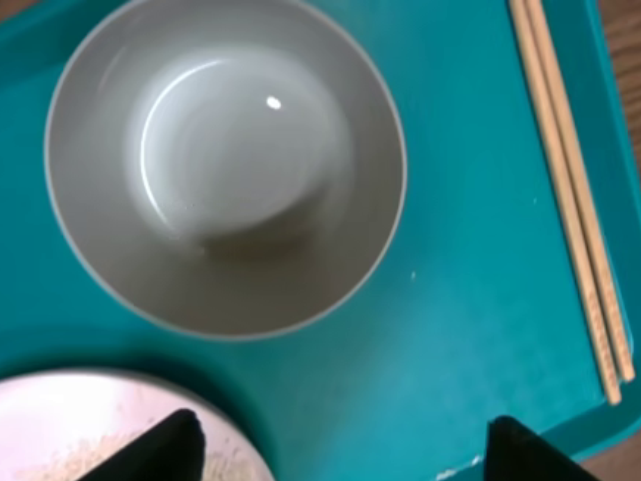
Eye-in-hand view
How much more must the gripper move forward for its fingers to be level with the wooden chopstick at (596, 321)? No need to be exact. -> 14 centimeters.
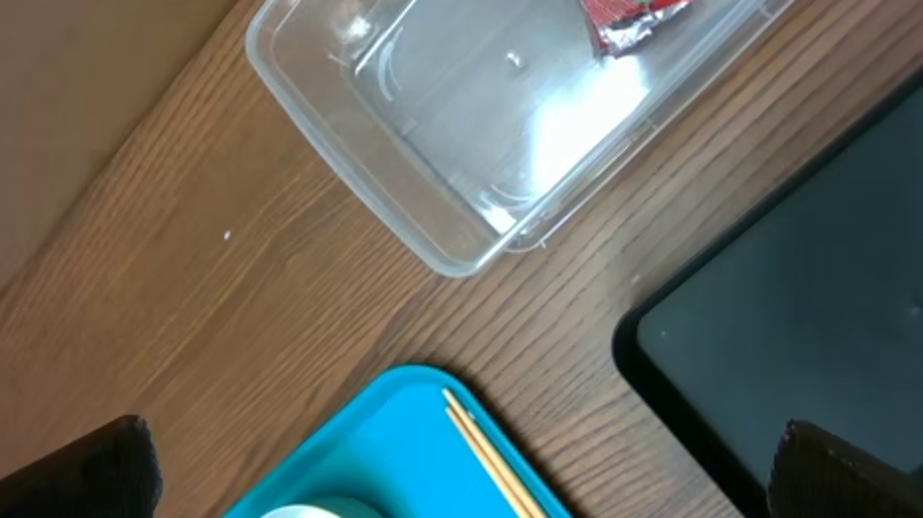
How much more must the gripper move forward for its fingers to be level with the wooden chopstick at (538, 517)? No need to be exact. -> 21 centimeters.
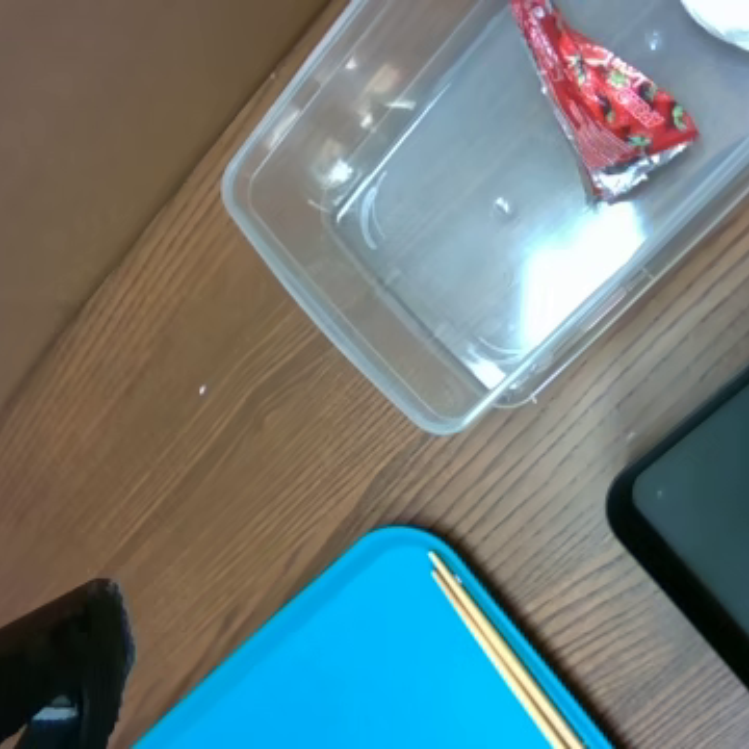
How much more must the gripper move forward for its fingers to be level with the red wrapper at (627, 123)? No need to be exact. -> 32 centimeters.
